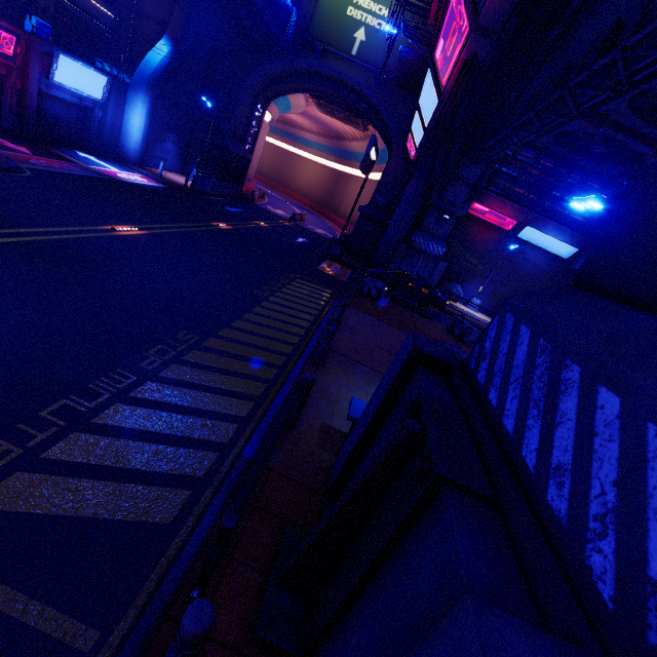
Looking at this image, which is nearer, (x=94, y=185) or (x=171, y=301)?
(x=171, y=301)

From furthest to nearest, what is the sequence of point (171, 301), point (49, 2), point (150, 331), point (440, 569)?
point (49, 2), point (171, 301), point (150, 331), point (440, 569)

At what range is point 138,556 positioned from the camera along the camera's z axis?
3.46 metres

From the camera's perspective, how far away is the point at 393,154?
2616 centimetres

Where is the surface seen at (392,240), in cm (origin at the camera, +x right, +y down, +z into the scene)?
(498, -681, 2550)

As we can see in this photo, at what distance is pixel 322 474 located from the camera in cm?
524

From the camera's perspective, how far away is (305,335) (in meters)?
10.2

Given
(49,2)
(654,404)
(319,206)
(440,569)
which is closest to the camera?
(654,404)

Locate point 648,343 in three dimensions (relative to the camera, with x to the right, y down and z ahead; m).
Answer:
(1.88, 0.09, 1.93)

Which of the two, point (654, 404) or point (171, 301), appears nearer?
point (654, 404)

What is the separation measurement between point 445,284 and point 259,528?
1061 inches

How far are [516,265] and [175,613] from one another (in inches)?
1249

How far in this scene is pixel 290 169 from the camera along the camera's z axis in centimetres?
6328

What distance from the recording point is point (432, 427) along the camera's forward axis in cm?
265

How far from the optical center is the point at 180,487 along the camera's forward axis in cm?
431

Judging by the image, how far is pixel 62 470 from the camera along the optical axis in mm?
3896

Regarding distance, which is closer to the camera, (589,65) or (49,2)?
(589,65)

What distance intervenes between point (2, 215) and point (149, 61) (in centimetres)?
1936

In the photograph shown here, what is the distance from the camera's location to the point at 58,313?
6324mm

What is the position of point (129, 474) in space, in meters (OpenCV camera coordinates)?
(-2.53, 1.86, 4.18)

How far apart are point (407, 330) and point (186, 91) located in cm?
2529

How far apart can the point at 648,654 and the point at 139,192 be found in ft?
70.7

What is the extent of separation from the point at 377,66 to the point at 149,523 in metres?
29.9
